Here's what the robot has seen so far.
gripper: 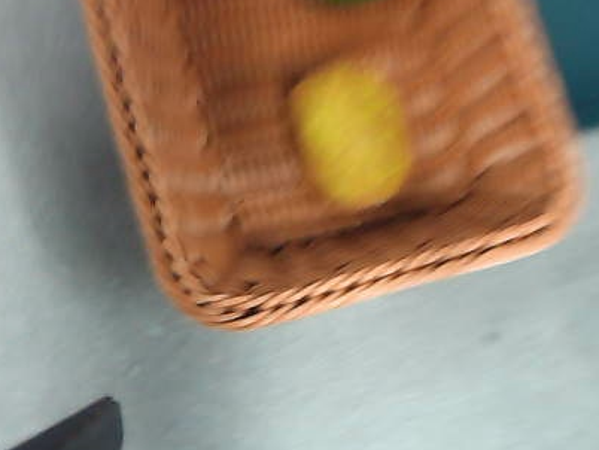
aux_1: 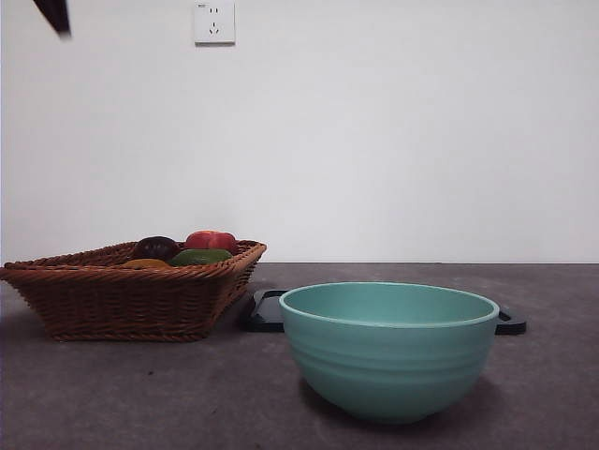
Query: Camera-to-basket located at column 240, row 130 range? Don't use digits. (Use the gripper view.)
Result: thirty-five centimetres
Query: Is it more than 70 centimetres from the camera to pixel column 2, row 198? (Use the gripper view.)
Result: no
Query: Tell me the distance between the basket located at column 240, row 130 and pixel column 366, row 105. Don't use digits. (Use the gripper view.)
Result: eight centimetres
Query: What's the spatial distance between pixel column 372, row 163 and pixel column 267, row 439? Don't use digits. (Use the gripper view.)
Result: fifteen centimetres
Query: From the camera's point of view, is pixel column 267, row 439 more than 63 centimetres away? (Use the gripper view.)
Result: no
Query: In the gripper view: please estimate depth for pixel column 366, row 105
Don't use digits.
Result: thirty-one centimetres
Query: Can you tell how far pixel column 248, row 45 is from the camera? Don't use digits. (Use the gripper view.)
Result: thirty-six centimetres
